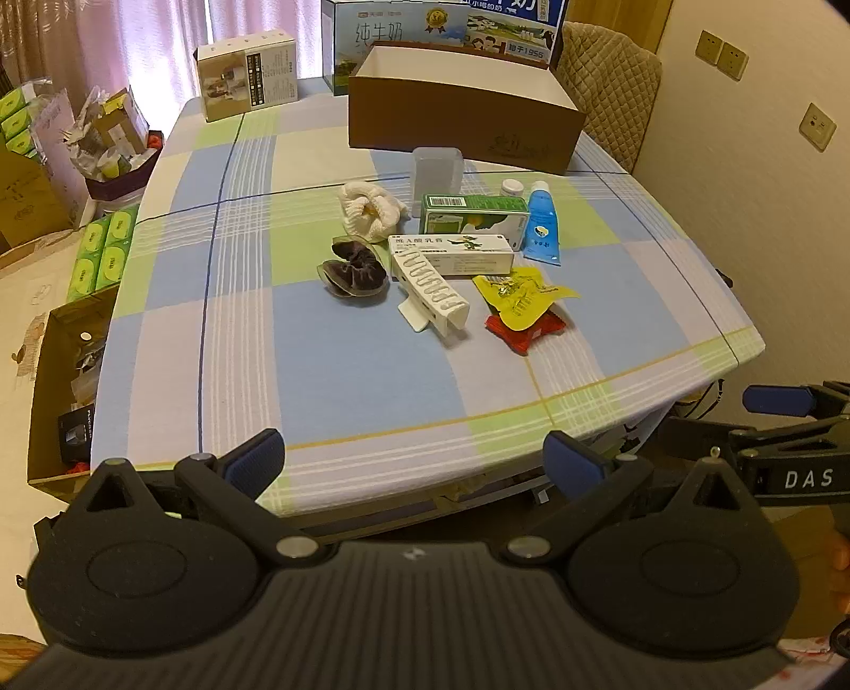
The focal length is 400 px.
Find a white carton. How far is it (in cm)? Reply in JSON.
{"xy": [456, 255], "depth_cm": 39.1}
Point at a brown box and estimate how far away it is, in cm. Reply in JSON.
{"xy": [500, 109], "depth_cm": 48.6}
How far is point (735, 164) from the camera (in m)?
0.722
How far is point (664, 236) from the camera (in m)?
0.510
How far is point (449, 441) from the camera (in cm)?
31.1
